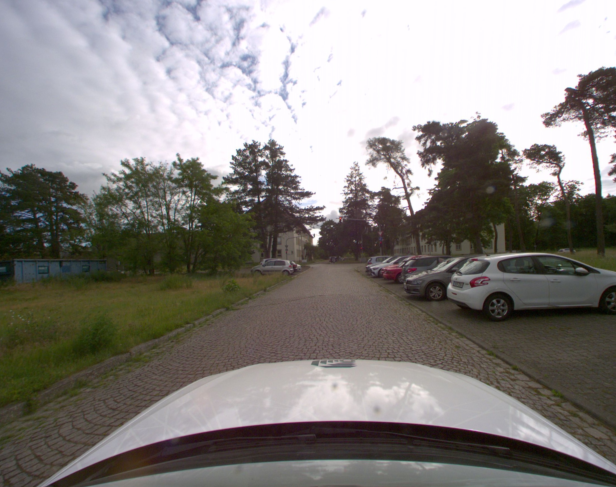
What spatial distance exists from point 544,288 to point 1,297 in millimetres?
20971

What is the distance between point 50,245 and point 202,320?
5713 cm

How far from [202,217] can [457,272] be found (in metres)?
19.2

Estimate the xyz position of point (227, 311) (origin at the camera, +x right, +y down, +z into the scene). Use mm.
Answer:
(-2517, 2151, 8799)

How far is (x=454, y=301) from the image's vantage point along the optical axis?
21.4ft

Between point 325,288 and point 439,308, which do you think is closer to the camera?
point 439,308

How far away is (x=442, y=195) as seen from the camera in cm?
2517

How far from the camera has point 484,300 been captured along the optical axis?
5.74m

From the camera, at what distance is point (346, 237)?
64740 mm

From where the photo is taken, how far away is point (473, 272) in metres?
6.09

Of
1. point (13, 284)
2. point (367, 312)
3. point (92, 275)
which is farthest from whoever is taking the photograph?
point (92, 275)

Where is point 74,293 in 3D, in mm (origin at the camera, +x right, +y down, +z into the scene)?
(-11940, 2574, 14894)

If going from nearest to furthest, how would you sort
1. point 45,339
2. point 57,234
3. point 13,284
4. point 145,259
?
point 45,339 → point 13,284 → point 145,259 → point 57,234

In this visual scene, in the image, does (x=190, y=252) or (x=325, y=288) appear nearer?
(x=325, y=288)

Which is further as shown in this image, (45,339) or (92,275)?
(92,275)

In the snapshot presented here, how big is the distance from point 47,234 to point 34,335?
56.6 meters

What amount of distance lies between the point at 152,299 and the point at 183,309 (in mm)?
4529

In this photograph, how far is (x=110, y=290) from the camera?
16050 millimetres

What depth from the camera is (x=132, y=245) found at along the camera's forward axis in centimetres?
2311

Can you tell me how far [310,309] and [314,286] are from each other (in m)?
6.22

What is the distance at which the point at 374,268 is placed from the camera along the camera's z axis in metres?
19.0

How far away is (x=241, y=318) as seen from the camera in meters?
7.37

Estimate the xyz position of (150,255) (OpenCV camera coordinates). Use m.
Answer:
(-12.65, 0.97, 23.15)
